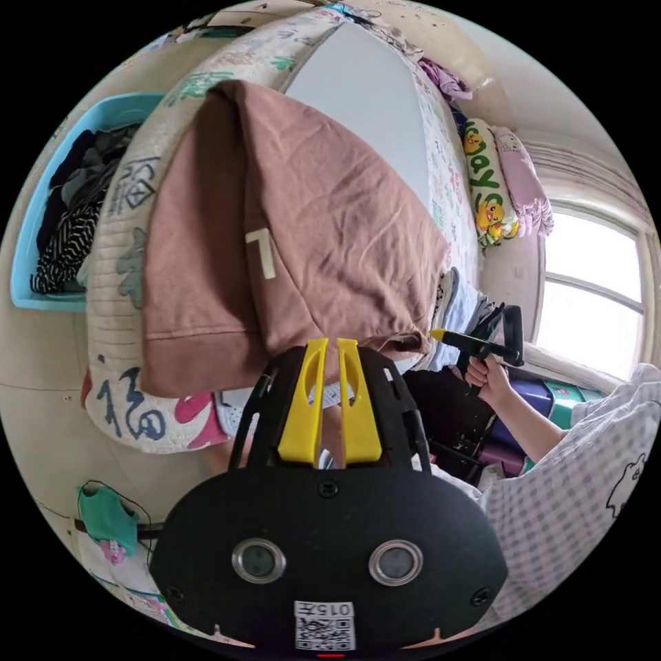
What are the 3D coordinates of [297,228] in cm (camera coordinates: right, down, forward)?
(-3.9, -12.0, 19.1)

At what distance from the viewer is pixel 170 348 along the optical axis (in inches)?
5.22

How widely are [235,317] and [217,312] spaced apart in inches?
0.81

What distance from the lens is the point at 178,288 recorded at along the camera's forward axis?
13.0 cm

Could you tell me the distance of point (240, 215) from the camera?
0.531ft

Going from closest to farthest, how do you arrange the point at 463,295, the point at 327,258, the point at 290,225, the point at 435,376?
the point at 290,225, the point at 327,258, the point at 463,295, the point at 435,376

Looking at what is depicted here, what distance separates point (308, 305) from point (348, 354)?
12.8cm

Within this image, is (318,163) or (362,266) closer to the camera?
(318,163)

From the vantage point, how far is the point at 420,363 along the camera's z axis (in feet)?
2.118

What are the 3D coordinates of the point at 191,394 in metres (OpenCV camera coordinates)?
(-0.140, 0.056, 0.158)

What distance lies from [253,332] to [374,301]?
199 millimetres

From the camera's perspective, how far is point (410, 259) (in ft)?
1.092

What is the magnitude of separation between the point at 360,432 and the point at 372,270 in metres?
0.264

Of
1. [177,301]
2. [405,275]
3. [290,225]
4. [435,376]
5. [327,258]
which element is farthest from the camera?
[435,376]

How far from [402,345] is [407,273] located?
0.159 metres

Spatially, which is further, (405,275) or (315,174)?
(405,275)

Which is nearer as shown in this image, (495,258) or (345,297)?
(345,297)

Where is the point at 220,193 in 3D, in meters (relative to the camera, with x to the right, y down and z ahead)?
(-0.114, -0.146, 0.144)

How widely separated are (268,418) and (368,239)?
0.880ft

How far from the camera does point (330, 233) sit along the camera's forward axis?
0.226m

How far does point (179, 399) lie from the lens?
0.163 meters

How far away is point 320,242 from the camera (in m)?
0.221

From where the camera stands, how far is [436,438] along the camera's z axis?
3.733 feet
